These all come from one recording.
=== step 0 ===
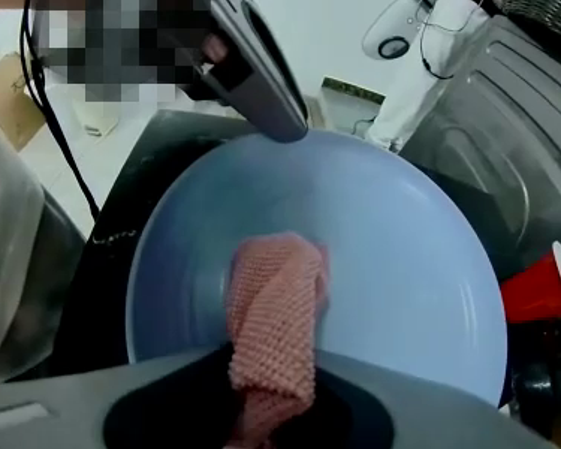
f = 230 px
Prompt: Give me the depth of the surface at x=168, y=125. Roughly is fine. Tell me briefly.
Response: Estimated at 7 inches.

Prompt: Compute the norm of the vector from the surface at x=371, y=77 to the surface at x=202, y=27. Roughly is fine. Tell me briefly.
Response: Just about 78 inches.

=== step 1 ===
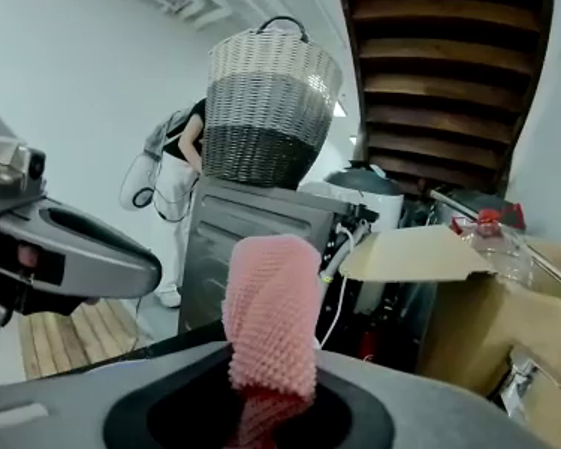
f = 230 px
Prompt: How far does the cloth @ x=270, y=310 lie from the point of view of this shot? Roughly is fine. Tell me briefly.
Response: Maybe 3 inches.

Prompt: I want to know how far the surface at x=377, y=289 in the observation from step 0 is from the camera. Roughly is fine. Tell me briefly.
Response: Around 6 inches.

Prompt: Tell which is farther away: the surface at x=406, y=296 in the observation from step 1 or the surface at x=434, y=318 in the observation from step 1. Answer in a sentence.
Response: It's the surface at x=406, y=296 in the observation from step 1.

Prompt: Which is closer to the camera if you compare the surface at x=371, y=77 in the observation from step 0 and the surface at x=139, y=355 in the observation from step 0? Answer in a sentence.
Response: The closer one is the surface at x=139, y=355 in the observation from step 0.

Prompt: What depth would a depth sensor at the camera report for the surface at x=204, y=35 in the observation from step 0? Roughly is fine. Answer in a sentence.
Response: It's roughly 4 inches from the lens.

